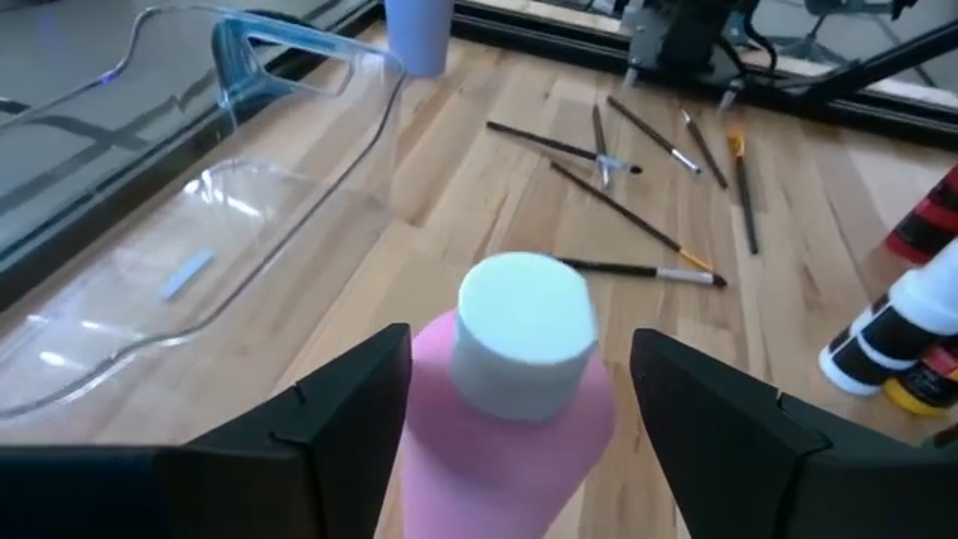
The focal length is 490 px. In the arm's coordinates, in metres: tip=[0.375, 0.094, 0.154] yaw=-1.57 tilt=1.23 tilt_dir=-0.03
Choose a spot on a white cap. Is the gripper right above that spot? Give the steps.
White cap: at (524, 346)
Spot straight below the gripper: (527, 358)
Offset right in the image ≈ -0.005 m
Offset up in the image ≈ -0.015 m, after correcting for the viewing angle (in raw pixels, the point is above the landing spot)
Image right, in the arm's axes = (cos(yaw), sin(yaw)) = (cos(-1.57), sin(-1.57)) = (0.001, -1.000)
Image up, in the arm's axes = (-sin(yaw), cos(yaw)) = (1.000, 0.001)
Move = offset right × image right + offset up × image up = -0.005 × (0.001, -1.000) + (-0.015) × (1.000, 0.001) = (-0.015, 0.005) m
Target = tip + move = (0.375, 0.094) + (-0.015, 0.005) = (0.360, 0.099) m
Length of the move = √((-0.015)² + 0.005²) = 0.016 m
Lined up (within 0.02 m)? 0.016 < 0.02, so yes
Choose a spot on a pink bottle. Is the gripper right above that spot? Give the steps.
Pink bottle: at (511, 412)
Spot straight below the gripper: (527, 358)
Offset right in the image ≈ -0.005 m
Offset up in the image ≈ -0.016 m
Image right, in the arm's axes = (cos(yaw), sin(yaw)) = (cos(-1.57), sin(-1.57)) = (0.001, -1.000)
Image up, in the arm's axes = (-sin(yaw), cos(yaw)) = (1.000, 0.001)
Move = offset right × image right + offset up × image up = -0.005 × (0.001, -1.000) + (-0.016) × (1.000, 0.001) = (-0.016, 0.005) m
Target = tip + move = (0.375, 0.094) + (-0.016, 0.005) = (0.359, 0.099) m
Length of the move = √((-0.016)² + 0.005²) = 0.017 m
Lined up (within 0.02 m)? 0.017 < 0.02, so yes
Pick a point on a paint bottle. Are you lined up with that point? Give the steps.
Paint bottle: at (909, 319)
Spot straight below the gripper: (527, 358)
Offset right in the image ≈ 0.212 m
Offset up in the image ≈ 0.101 m
Image right, in the arm's axes = (cos(yaw), sin(yaw)) = (cos(-1.57), sin(-1.57)) = (0.001, -1.000)
Image up, in the arm's axes = (-sin(yaw), cos(yaw)) = (1.000, 0.001)
Move = offset right × image right + offset up × image up = 0.212 × (0.001, -1.000) + 0.101 × (1.000, 0.001) = (0.101, -0.212) m
Target = tip + move = (0.375, 0.094) + (0.101, -0.212) = (0.476, -0.118) m
Length of the move = √(0.101² + (-0.212)²) = 0.235 m
Lined up (within 0.02 m)? 0.235 ≥ 0.02, so no
